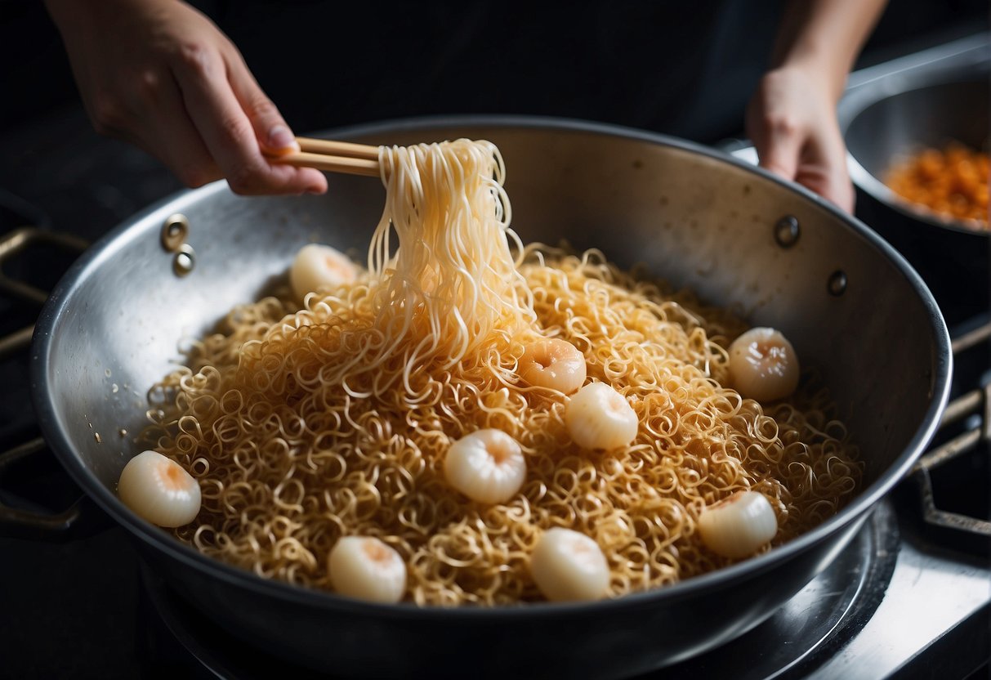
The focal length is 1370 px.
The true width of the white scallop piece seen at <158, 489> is 4cm.
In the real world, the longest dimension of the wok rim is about 36cm.
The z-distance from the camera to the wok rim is 50cm.
